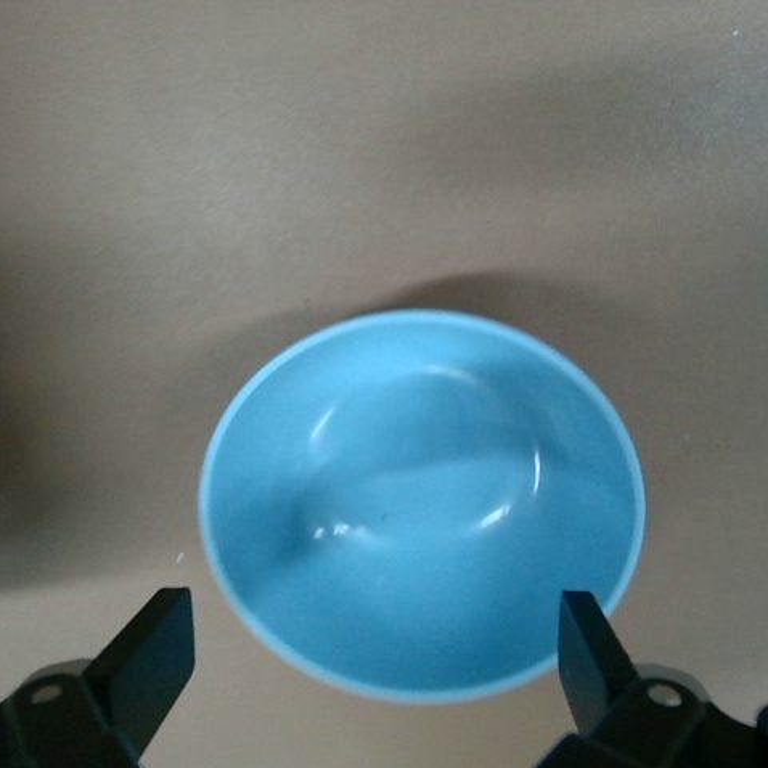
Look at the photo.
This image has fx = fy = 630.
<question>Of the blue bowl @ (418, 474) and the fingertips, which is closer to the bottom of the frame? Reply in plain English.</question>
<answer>The fingertips are closer to the bottom edge than the blue bowl @ (418, 474).</answer>
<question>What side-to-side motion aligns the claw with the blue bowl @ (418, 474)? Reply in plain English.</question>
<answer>12 millimeters to the right.</answer>
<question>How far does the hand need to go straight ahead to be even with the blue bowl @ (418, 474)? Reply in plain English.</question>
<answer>66 millimeters ahead.</answer>
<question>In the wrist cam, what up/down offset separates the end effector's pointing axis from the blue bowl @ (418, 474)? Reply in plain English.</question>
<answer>Looks like 27 millimeters up.</answer>
